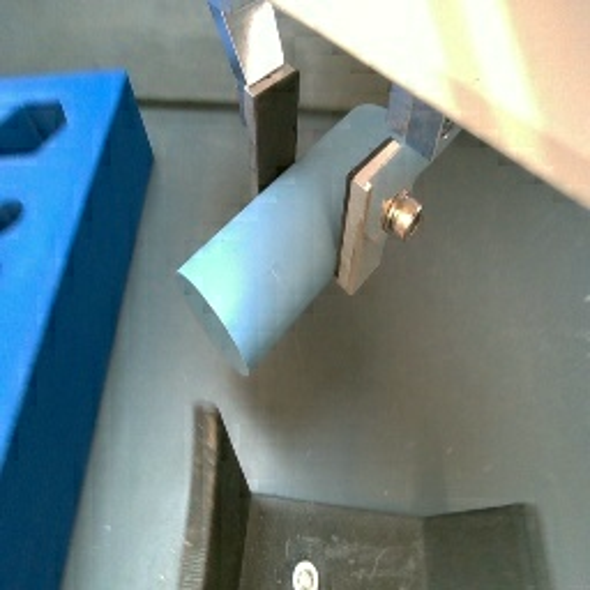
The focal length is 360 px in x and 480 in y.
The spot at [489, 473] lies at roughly 6.1 inches from the camera.
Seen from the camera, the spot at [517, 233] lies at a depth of 8.5 inches.
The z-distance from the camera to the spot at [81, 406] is 6.4 inches.
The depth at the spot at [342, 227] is 5.3 inches.
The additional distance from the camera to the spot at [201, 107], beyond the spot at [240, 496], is 6.0 inches.
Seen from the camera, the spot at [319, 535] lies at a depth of 5.6 inches.
